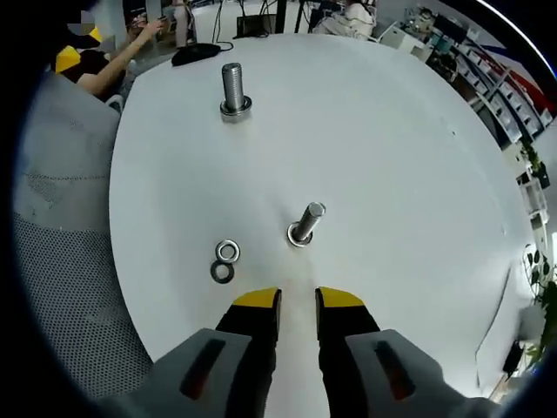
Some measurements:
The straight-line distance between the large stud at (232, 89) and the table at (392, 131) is 211 millimeters.
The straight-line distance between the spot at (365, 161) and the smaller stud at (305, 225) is 123 millimeters.
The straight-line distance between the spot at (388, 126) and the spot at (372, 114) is 29 millimeters.
